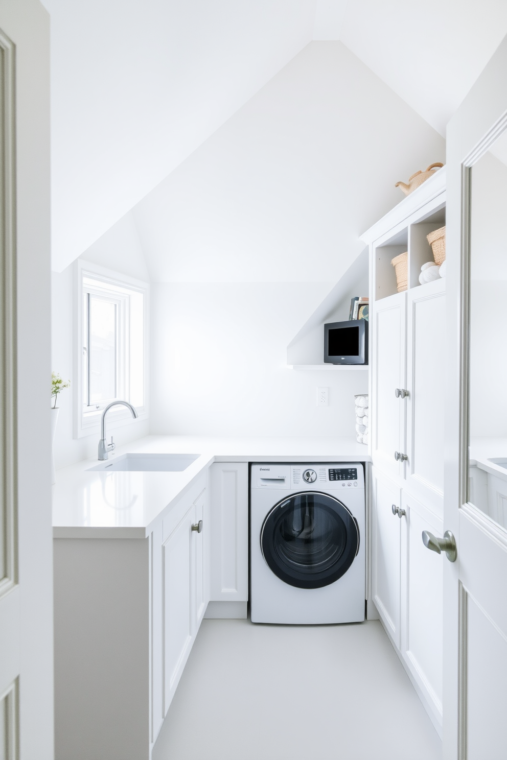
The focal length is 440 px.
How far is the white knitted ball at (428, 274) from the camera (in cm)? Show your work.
Endpoints: (418, 277), (441, 277)
Actual span ≈ 8.7 cm
Span in the image = 441 - 418 = 23 px
Depth = focal length × actual span / span in the image = 440 × 8.7 / 23 = 166.4 cm
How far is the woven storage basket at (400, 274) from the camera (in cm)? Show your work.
Endpoints: (399, 254), (399, 292)
Actual span ≈ 17.3 cm
Span in the image = 292 - 254 = 38 px
Depth = focal length × actual span / span in the image = 440 × 17.3 / 38 = 200.3 cm
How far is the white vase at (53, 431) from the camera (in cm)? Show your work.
Endpoints: (55, 407), (54, 483)
Actual span ≈ 30.1 cm
Span in the image = √((55 - 54)² + (483 - 407)²) = 76 px
Depth = focal length × actual span / span in the image = 440 × 30.1 / 76 = 174.3 cm
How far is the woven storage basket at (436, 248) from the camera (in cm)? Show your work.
Endpoints: (440, 227), (440, 265)
Actual span ≈ 14.6 cm
Span in the image = 265 - 227 = 38 px
Depth = focal length × actual span / span in the image = 440 × 14.6 / 38 = 169.1 cm
